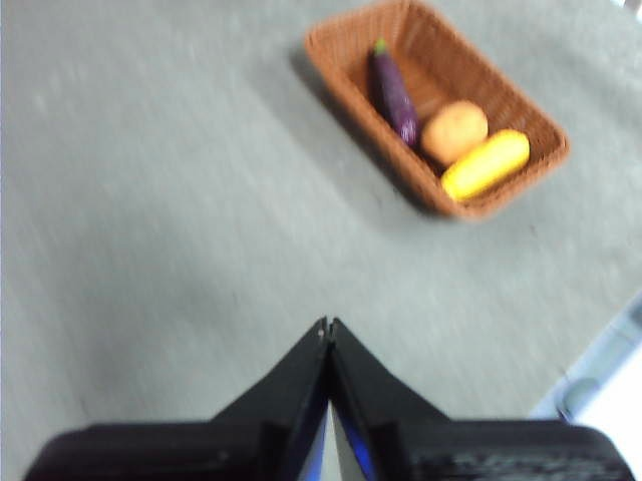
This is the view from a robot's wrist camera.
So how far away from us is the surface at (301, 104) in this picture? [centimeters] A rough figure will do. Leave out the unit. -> 57
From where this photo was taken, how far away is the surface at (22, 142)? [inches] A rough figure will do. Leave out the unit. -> 19
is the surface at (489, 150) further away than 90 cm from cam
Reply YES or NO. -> NO
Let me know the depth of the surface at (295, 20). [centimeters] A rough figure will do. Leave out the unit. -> 64
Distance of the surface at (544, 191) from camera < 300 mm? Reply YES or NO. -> NO
